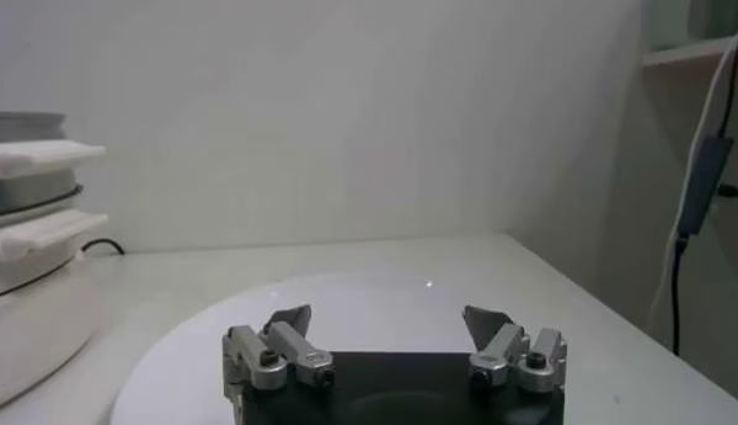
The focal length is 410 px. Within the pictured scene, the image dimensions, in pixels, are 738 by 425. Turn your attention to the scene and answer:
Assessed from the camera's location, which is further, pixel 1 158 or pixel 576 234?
pixel 576 234

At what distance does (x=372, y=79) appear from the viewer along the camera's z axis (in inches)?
25.19

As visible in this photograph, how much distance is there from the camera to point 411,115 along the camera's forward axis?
2.161 ft

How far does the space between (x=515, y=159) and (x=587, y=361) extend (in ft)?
1.363

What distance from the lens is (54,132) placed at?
0.358m

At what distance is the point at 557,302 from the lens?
45.3cm

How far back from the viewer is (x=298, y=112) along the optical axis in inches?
25.33

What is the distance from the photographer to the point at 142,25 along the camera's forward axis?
0.600 m

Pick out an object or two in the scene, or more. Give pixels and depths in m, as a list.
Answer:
- steamer (21,237): 0.296 m
- bare plate (342,298): 0.447 m

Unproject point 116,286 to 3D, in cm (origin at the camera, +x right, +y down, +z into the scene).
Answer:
(-33.7, 9.8, 53.9)

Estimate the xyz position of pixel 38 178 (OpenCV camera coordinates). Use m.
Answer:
(-0.270, -0.028, 0.331)

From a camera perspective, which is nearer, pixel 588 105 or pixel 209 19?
pixel 209 19

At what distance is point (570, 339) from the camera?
37.9 centimetres

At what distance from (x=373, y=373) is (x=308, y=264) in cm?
45.6

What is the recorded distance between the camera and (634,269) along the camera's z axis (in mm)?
768

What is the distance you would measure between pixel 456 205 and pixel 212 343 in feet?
1.547

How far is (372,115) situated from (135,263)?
433 mm
